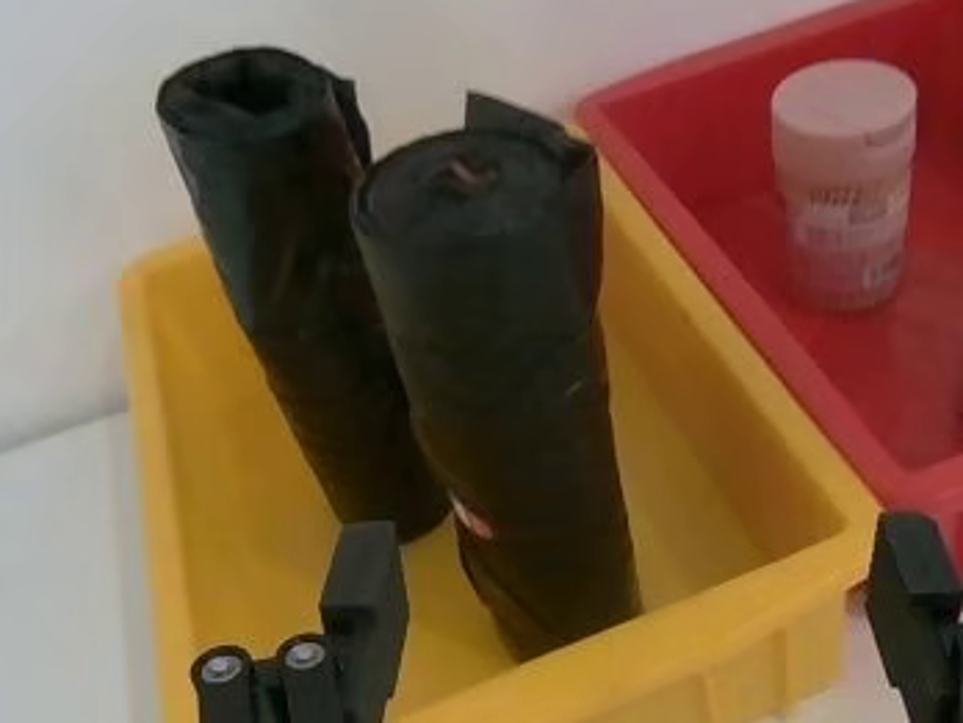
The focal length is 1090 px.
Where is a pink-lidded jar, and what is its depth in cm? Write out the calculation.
Pixel: (845, 112)
Opposite edges: (845, 62), (845, 311)
Size in pixels = 311 − 62 = 249 px
Real size ≈ 9.3 cm
Depth = focal length × real size / size in pixels = 1090 × 9.3 / 249 = 40.7 cm
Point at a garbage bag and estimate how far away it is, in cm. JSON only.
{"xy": [267, 131], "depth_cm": 26.7}
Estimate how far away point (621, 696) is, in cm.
25.3
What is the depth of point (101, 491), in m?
0.430
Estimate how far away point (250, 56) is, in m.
0.288
